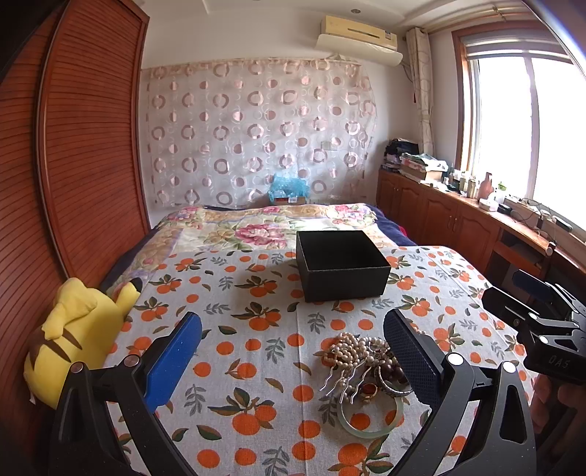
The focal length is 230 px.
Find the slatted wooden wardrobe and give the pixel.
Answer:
[84,147]

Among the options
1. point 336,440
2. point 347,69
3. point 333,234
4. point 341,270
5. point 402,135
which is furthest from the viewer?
point 402,135

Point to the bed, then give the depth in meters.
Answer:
[256, 352], 0.244 meters

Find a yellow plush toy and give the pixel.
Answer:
[77, 337]

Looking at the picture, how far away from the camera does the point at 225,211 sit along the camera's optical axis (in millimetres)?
1454

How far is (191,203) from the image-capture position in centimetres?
203.7

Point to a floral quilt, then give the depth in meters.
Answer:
[264,223], 1.327 meters

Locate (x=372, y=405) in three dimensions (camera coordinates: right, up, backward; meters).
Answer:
(0.082, -0.160, -0.180)

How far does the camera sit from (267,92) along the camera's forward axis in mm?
1680

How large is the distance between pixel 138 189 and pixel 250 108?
4.159 feet

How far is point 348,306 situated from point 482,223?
4.349ft

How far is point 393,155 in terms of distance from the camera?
1967mm

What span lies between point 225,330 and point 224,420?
0.124m

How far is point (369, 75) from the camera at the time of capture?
1.688 meters

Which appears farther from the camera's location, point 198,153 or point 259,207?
point 259,207

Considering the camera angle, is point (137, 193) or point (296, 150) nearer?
point (137, 193)

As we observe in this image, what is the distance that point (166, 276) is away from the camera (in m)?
0.364

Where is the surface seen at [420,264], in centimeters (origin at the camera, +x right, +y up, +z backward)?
(26.4, -3.2, -41.4)

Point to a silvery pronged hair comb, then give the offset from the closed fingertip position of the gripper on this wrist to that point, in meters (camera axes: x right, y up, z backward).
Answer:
(341, 379), offset (0.050, -0.098, -0.068)

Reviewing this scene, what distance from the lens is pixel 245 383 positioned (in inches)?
8.07

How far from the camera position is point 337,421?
168mm

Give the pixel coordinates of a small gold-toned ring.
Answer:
[370,390]

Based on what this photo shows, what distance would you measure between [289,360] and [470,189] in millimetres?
1841
